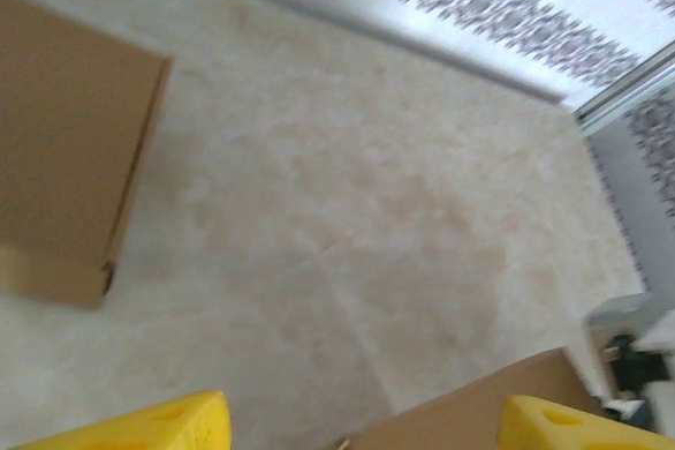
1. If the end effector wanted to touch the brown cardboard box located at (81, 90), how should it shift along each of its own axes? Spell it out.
sixteen centimetres left, then four centimetres up, then twenty centimetres forward
